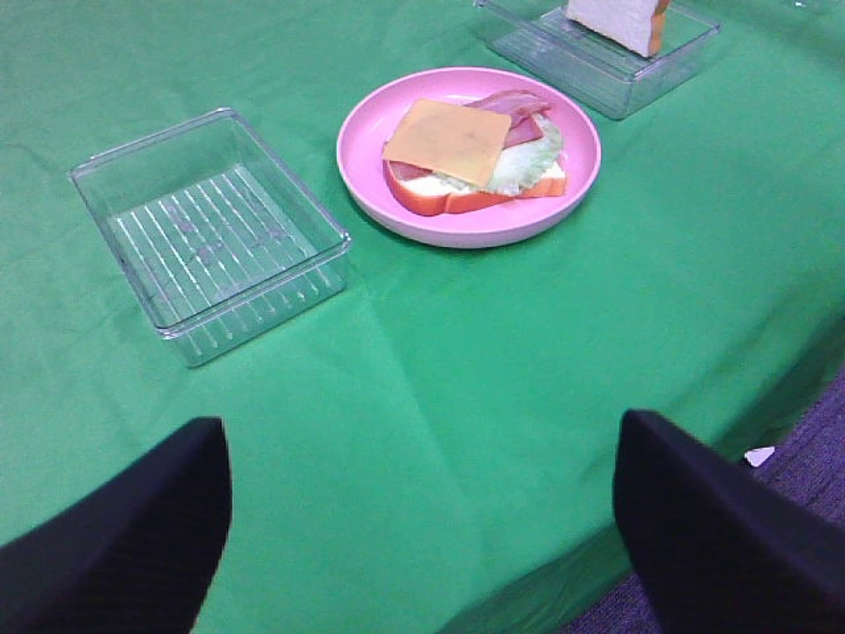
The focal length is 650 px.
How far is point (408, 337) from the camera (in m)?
0.438
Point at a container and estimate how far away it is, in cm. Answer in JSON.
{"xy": [221, 241], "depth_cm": 50.0}
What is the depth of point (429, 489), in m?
0.371
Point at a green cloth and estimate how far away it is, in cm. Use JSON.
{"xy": [420, 428], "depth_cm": 39.5}
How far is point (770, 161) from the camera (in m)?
0.549
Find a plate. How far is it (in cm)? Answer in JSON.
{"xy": [506, 223], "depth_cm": 49.6}
